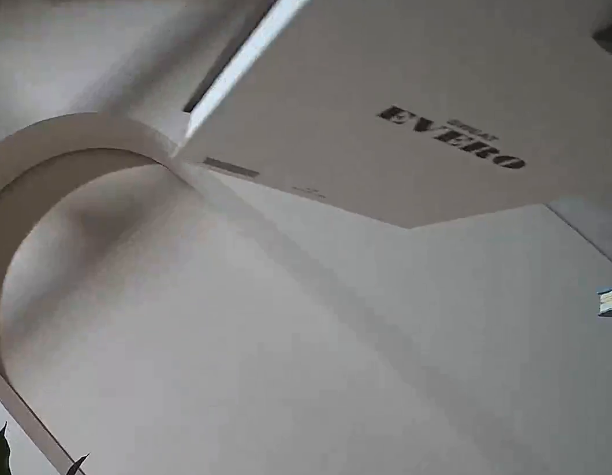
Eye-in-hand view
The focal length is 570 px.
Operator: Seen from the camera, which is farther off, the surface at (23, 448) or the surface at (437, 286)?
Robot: The surface at (437, 286) is deeper.
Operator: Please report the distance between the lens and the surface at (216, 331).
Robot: I'd say 1.51 metres.
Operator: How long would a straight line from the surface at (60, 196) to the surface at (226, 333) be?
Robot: They're about 0.68 metres apart.
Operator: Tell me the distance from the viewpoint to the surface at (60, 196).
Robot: Roughly 1.65 metres.
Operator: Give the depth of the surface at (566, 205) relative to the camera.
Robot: I'd estimate 1.76 metres.
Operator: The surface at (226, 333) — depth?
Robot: Around 1.51 metres.
